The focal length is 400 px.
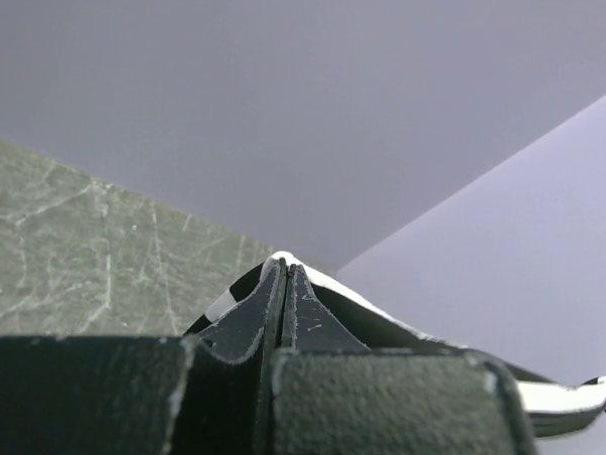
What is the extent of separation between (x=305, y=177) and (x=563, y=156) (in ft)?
1.86

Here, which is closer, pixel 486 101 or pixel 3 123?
pixel 3 123

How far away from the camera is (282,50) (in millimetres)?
633

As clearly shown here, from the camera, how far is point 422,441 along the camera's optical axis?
1.13 inches

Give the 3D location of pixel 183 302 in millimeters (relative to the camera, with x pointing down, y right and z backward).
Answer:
(142, -226, -746)

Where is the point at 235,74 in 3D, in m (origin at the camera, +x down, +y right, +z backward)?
(-0.253, -0.113, -0.652)

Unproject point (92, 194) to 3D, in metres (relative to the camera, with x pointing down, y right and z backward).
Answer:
(-0.061, -0.392, -0.729)

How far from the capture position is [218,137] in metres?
0.74

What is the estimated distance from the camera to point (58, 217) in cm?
65.8

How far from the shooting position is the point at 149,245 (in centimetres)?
76.2

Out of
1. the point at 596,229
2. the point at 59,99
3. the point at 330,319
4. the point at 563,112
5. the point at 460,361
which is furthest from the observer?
the point at 563,112

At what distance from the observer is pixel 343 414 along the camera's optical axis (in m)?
0.03

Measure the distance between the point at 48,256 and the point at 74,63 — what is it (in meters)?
0.30

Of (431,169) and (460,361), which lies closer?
(460,361)

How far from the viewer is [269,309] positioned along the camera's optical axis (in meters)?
0.10

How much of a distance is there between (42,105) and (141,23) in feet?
0.73

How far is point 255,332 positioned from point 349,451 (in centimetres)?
5.5

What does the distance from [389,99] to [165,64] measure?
1.312ft

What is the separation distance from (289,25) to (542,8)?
434 millimetres

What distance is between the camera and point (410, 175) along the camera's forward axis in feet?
3.03

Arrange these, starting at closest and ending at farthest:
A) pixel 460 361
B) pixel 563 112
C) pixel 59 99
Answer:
pixel 460 361 < pixel 59 99 < pixel 563 112

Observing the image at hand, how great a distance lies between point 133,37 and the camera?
57.8 centimetres

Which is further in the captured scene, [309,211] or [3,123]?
[309,211]
